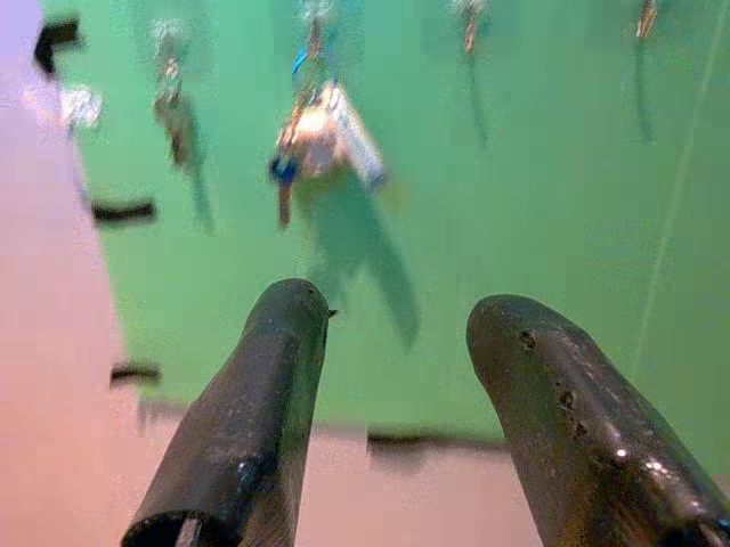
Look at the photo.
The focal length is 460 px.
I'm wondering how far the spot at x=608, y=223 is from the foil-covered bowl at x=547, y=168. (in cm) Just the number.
foil-covered bowl not found
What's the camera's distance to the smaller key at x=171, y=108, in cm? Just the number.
30.0
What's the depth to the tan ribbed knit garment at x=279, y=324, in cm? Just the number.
no tan ribbed knit garment in this image
